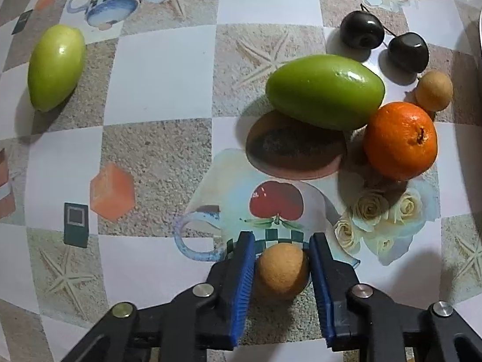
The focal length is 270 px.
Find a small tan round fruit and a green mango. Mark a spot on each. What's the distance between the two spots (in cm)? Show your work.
Small tan round fruit: pixel (433, 90), depth ≈ 13.3 cm
Green mango: pixel (326, 90), depth ≈ 11.4 cm
Offset in the image plane ≈ 6.9 cm
Depth offset = 13.3 − 11.4 = 1.9 cm
Distance = √(offset in the image plane² + depth offset²) = √(6.9² + 1.9²) = 7.2 cm
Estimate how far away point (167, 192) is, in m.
0.13
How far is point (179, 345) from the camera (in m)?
0.05
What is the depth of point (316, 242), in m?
0.11
